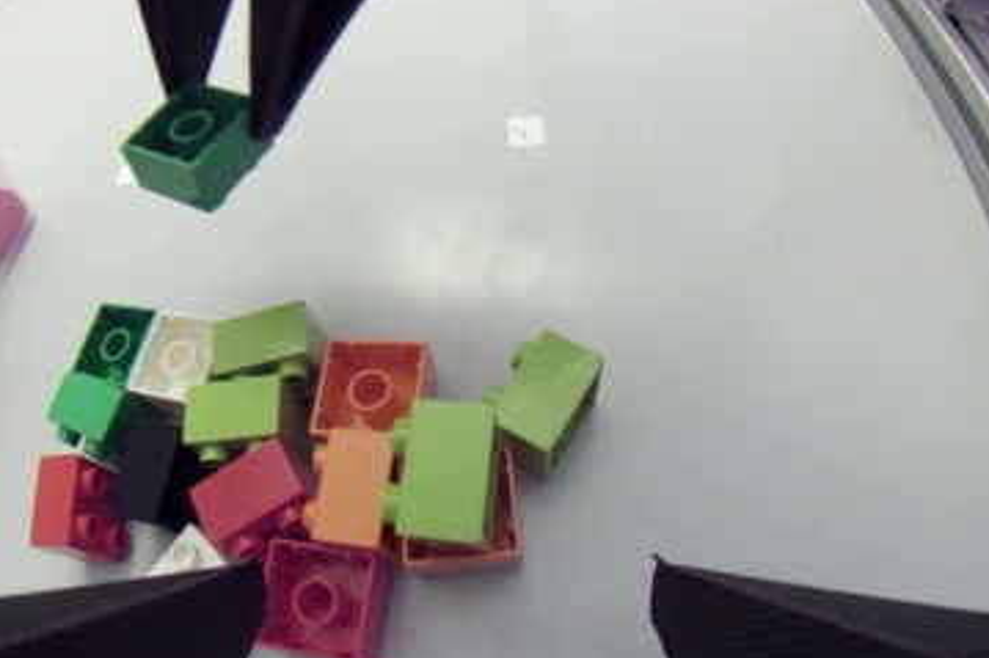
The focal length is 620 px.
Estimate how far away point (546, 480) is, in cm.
18.5
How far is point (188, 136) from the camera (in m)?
0.157
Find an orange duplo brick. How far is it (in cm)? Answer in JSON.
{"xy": [345, 513], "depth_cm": 16.0}
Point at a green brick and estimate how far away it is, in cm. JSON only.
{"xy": [442, 499], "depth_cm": 13.5}
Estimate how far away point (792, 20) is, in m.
0.261
